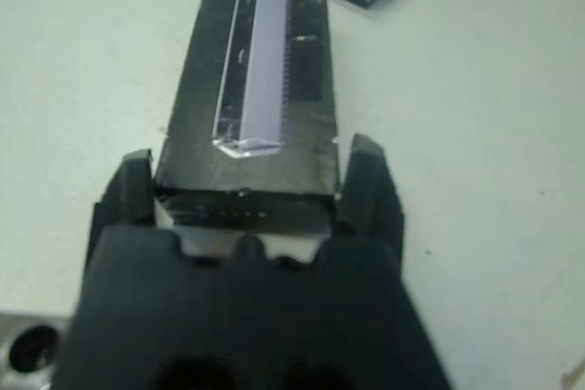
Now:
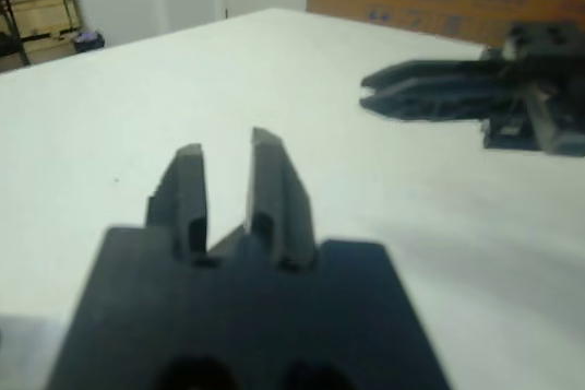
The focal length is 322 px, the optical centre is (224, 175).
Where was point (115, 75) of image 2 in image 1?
out of view
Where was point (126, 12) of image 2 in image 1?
out of view
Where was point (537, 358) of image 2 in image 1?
out of view
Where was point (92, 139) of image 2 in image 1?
out of view
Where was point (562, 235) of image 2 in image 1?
out of view
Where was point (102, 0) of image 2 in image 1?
out of view
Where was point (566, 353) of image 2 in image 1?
out of view
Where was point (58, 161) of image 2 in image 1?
out of view
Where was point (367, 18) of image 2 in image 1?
out of view
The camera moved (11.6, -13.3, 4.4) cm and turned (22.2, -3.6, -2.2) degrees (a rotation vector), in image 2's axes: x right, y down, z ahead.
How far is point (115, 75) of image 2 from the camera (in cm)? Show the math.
In image 1: out of view, so can't triangulate
Depth by eye ≈ 51.8 cm
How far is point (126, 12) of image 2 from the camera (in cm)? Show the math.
In image 1: out of view, so can't triangulate
Depth by eye ≈ 238.2 cm
